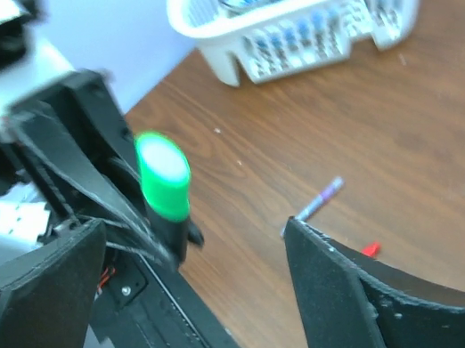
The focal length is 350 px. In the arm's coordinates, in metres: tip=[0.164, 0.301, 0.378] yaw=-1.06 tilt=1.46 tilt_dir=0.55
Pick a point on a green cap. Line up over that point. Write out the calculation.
Green cap: pixel (163, 164)
Spot straight below the gripper: (311, 345)
Error right in the picture ≈ -0.004 m
Error up in the picture ≈ 0.019 m
Picture right, in the arm's axes = (cos(yaw), sin(yaw)) = (cos(-1.06), sin(-1.06)) = (0.489, -0.872)
Picture up, in the arm's axes = (-sin(yaw), cos(yaw)) = (0.872, 0.489)
Move = error right × picture right + error up × picture up = -0.004 × (0.489, -0.872) + 0.019 × (0.872, 0.489) = (0.015, 0.013) m
New position = tip + move = (0.164, 0.301) + (0.015, 0.013) = (0.179, 0.314) m
Distance to move = √(0.015² + 0.013²) = 0.01985 m
Lined up before the move (within 0.02 m)? 0.01985 < 0.02, so yes
